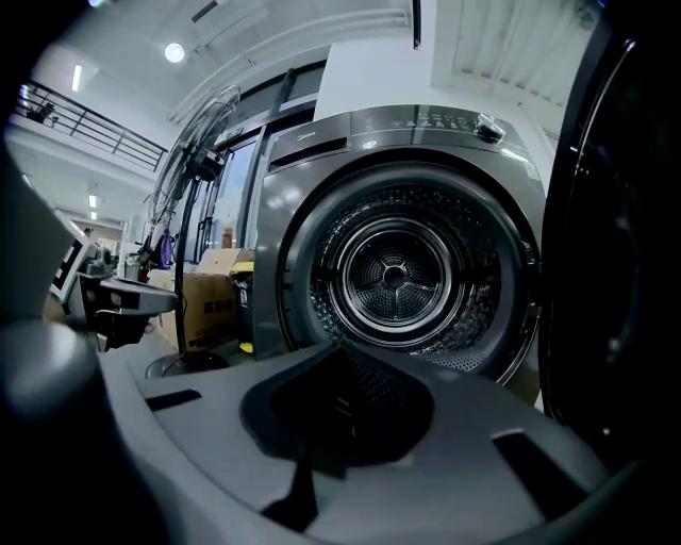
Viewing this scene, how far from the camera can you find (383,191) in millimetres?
263

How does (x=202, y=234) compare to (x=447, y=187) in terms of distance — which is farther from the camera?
(x=202, y=234)

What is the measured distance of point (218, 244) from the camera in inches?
73.46

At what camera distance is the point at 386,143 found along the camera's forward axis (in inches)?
9.25

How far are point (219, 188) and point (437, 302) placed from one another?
3.03 meters

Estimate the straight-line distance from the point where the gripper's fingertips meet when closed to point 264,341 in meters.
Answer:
0.26

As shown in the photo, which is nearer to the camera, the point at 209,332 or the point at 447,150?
the point at 447,150

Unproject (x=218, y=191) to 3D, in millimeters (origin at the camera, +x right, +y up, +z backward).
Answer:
(-1935, 1173, -2000)

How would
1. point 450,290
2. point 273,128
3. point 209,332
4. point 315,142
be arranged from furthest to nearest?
point 273,128
point 209,332
point 450,290
point 315,142

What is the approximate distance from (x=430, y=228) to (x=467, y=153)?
18.00 inches

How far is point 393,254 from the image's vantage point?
70.0 cm

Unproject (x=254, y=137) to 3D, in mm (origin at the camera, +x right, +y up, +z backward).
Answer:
(-1370, 1998, -1914)

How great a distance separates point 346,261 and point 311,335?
1.594 ft

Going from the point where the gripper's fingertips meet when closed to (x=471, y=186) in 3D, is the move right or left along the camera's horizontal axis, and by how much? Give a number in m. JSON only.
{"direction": "right", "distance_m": 0.229}

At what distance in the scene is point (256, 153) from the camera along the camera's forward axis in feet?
5.82

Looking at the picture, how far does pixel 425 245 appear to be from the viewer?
65.5 centimetres

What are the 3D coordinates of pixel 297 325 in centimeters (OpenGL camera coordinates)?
(-8.3, -10.7, -27.8)

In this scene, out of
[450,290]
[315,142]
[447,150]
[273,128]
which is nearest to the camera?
[447,150]

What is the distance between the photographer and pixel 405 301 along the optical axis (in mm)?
671

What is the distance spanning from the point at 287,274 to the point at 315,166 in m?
0.21

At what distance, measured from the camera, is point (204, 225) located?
190.6 cm

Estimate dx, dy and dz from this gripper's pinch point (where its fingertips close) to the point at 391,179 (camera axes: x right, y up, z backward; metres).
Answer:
(0.089, 0.202, -0.143)

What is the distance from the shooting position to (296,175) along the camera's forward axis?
28.4 cm

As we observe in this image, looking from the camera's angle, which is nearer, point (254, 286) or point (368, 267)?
point (254, 286)

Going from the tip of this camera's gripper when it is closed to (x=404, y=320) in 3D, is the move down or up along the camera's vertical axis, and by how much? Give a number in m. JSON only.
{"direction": "down", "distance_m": 0.183}

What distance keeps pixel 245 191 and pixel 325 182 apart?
2067mm

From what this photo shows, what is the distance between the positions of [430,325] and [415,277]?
0.21 m
